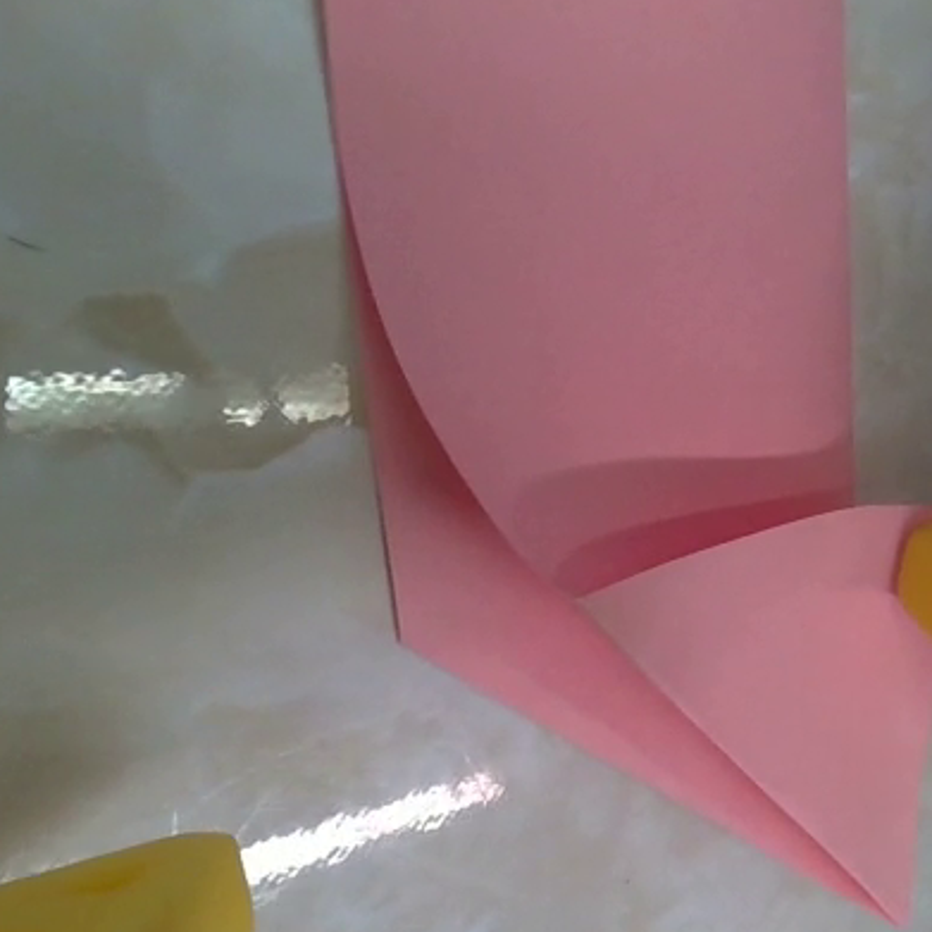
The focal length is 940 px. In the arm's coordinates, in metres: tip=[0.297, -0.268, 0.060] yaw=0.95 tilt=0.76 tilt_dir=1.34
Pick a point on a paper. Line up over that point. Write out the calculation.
Paper: pixel (594, 153)
Going straight down, the gripper lands at: (384, 744)
Error right in the picture ≈ 0.035 m
Error up in the picture ≈ 0.080 m
Picture right, in the arm's axes = (cos(yaw), sin(yaw)) = (cos(0.95), sin(0.95)) = (0.582, 0.813)
Picture up, in the arm's axes = (-sin(yaw), cos(yaw)) = (-0.813, 0.582)
Move = error right · picture right + error up · picture up = 0.035 · (0.582, 0.813) + 0.080 · (-0.813, 0.582) = (-0.045, 0.075) m
Target = tip + move = (0.297, -0.268) + (-0.045, 0.075) = (0.252, -0.193) m
Length of the move = √((-0.045)² + 0.075²) = 0.087 m
Lined up already (within 0.02 m)? 0.087 ≥ 0.02, so no
